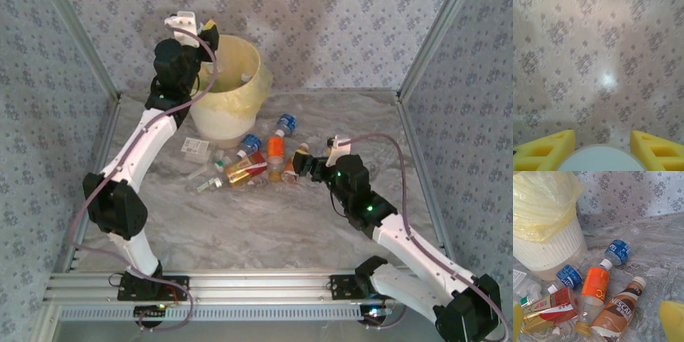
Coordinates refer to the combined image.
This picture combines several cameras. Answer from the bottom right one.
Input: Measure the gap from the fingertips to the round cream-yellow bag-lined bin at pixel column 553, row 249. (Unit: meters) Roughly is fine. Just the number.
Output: 0.30
